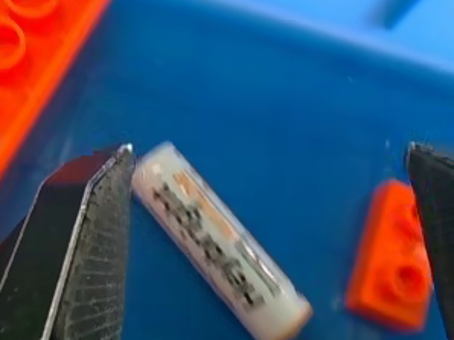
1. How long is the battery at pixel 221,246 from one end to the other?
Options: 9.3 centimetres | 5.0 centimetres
5.0 centimetres
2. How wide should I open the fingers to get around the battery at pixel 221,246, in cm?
1.3 centimetres
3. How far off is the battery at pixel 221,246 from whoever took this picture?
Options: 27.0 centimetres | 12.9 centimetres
12.9 centimetres
